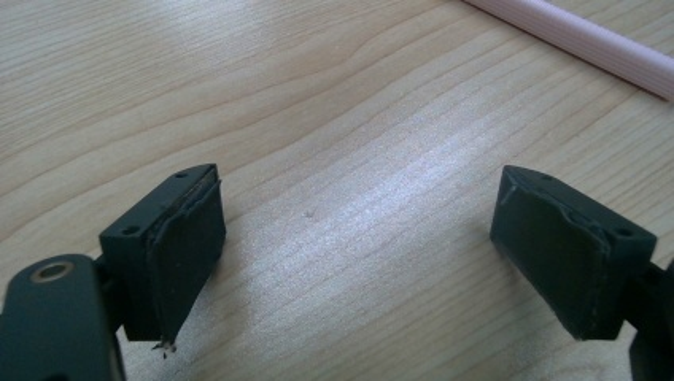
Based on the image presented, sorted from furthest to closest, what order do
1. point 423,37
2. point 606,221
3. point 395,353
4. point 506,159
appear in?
point 423,37 > point 506,159 > point 395,353 > point 606,221

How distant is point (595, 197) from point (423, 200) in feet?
0.184

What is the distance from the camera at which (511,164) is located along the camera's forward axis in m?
0.115

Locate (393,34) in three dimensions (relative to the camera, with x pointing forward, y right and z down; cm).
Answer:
(13.9, 2.3, -6.3)

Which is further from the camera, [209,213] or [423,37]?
[423,37]

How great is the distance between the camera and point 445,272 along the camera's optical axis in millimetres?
100

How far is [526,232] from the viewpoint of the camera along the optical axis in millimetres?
82

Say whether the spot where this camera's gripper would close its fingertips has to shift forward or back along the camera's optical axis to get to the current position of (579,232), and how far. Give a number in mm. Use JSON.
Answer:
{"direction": "back", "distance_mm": 40}

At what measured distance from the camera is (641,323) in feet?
0.203

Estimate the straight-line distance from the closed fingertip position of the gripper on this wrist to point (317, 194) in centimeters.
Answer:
1.3

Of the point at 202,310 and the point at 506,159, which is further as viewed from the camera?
the point at 506,159

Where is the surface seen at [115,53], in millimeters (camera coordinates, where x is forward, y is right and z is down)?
(133, -86, -54)

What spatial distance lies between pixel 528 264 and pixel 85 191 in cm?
13.0

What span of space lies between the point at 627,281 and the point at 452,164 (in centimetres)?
5.9

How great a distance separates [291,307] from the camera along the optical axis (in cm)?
9.5

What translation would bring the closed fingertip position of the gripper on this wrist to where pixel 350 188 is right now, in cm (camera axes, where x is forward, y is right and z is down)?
(0.3, 0.0, 0.4)

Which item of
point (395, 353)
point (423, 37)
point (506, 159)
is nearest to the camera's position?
point (395, 353)

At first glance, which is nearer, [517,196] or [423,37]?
[517,196]

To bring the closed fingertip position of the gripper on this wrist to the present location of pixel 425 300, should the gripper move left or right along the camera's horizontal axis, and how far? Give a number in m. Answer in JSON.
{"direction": "right", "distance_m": 0.020}

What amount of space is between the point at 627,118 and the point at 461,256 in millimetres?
84

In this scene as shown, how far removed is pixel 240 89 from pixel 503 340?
0.381 ft

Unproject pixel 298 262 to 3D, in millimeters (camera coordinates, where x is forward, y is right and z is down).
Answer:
(100, -11, 21)

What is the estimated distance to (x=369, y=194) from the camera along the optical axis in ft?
0.359

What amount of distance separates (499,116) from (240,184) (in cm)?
9.3

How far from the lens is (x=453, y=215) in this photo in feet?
0.352

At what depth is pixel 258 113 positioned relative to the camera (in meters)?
0.122

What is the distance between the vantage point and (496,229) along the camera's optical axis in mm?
99
